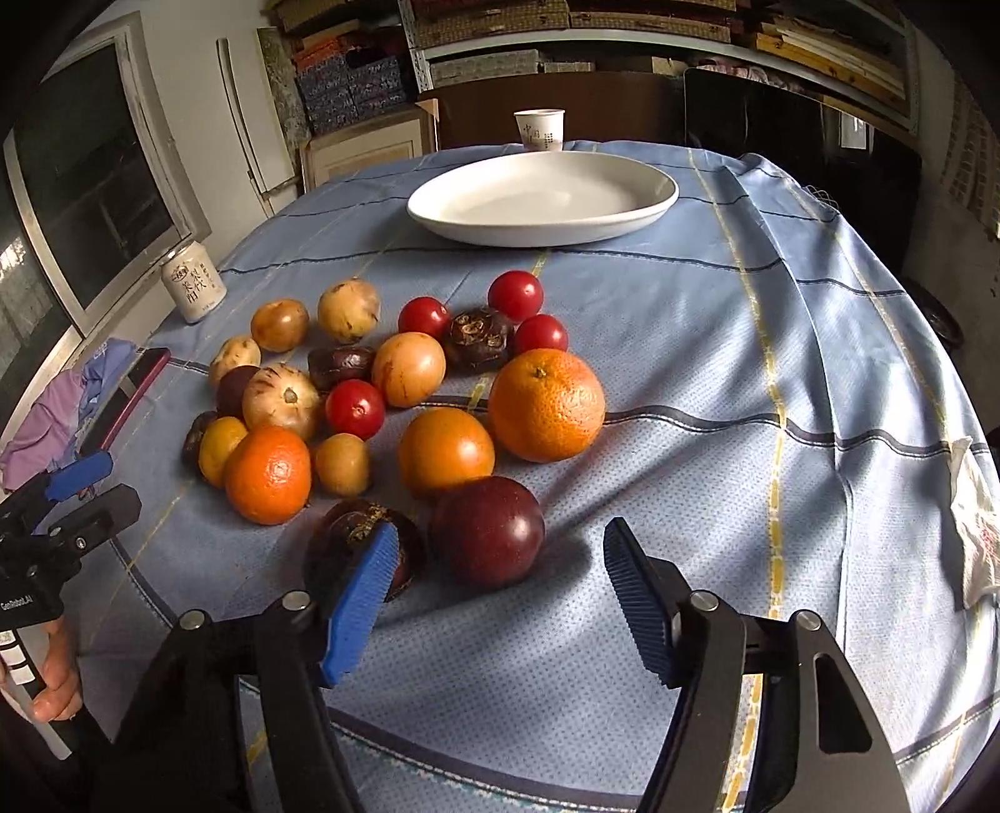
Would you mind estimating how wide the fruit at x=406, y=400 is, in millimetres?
About 38 millimetres.

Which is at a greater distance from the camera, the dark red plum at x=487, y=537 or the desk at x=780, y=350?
The farther one is the desk.

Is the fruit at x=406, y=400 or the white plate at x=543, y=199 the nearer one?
The closer one is the fruit.

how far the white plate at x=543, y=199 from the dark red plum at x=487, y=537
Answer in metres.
That's roughly 0.357 metres.

